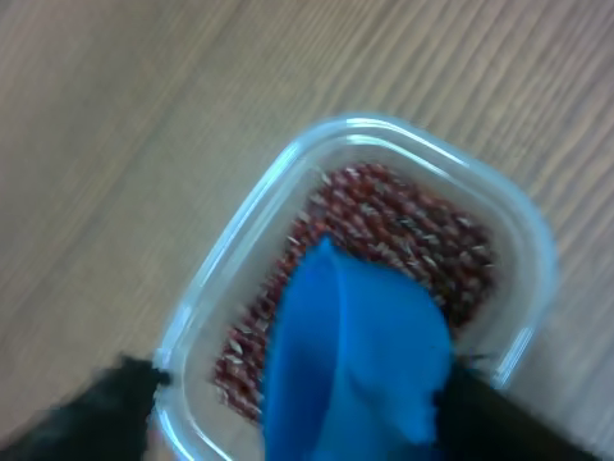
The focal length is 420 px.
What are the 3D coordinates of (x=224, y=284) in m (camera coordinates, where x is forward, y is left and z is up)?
(0.176, 0.035, -0.023)

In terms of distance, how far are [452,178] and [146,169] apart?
187mm

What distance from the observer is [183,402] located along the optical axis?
17.2 cm

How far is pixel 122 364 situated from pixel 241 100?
176mm

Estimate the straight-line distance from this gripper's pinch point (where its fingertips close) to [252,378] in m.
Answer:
0.103

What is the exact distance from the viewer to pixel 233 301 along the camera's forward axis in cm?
19.2

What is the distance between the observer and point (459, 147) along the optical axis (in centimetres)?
22.6

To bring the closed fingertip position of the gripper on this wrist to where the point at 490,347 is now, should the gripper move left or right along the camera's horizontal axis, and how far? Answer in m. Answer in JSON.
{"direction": "right", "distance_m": 0.070}

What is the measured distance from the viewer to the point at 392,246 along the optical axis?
0.605 feet

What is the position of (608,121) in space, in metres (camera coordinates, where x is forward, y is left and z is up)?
(0.213, -0.155, 0.056)

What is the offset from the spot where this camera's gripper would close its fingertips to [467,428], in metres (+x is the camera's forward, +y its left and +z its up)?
(-0.013, -0.033, -0.005)

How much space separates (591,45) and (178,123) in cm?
23.9

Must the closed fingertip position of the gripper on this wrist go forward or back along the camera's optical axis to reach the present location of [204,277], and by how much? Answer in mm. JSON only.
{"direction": "forward", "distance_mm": 75}

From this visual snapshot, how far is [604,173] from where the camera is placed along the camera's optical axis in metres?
0.211

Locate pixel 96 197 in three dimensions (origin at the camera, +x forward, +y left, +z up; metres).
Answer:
(0.266, 0.137, 0.021)

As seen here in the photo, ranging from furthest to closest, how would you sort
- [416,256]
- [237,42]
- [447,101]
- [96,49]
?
[96,49] → [237,42] → [447,101] → [416,256]

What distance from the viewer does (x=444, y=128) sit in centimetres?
22.9

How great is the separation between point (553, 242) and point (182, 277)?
0.670 ft

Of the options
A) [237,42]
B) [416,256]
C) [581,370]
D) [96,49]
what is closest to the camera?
[416,256]

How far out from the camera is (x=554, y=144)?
0.217m

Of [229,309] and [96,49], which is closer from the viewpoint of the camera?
[229,309]

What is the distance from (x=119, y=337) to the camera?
25.0cm

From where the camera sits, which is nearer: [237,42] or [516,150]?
[516,150]

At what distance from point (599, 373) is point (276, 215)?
17.2cm

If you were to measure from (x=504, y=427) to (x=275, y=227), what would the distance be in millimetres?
134

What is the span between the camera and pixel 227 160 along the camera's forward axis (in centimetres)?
25.2
